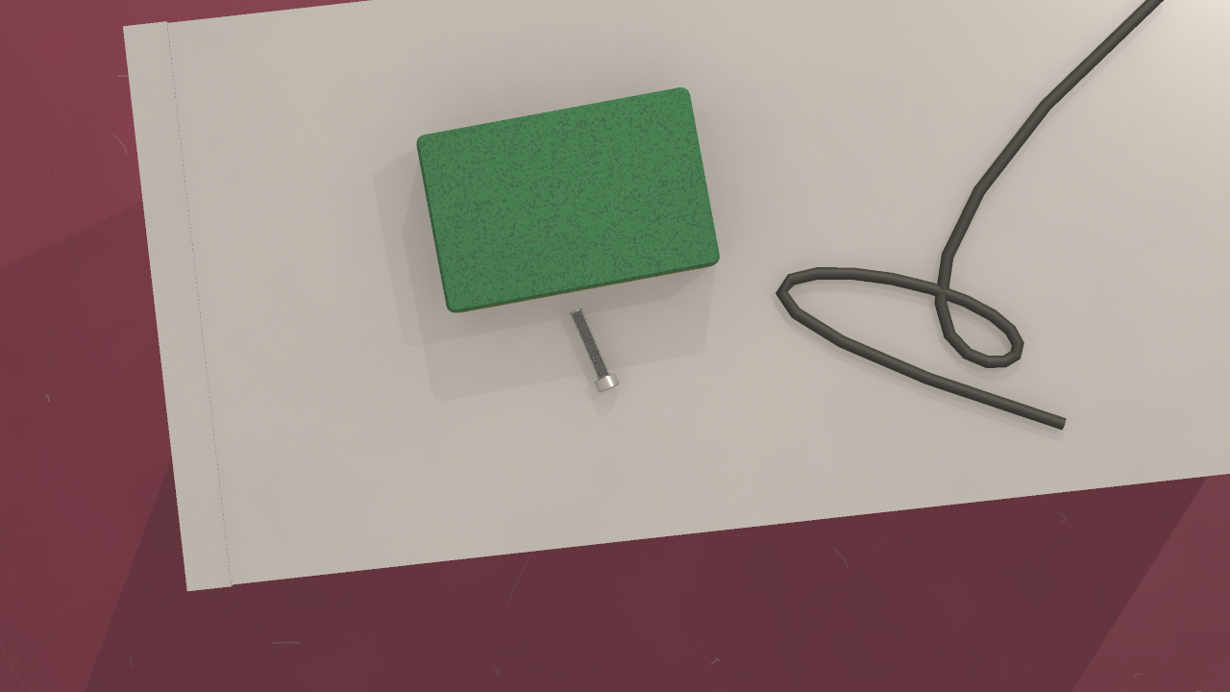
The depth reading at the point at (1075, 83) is 78.8 centimeters.
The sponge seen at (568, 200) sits 76.8 centimeters from the camera.
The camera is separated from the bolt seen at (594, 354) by 78.7 centimeters.
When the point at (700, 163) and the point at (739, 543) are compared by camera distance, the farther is the point at (739, 543).
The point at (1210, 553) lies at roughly 121.3 centimeters from the camera.
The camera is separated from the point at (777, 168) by 79.2 centimeters.
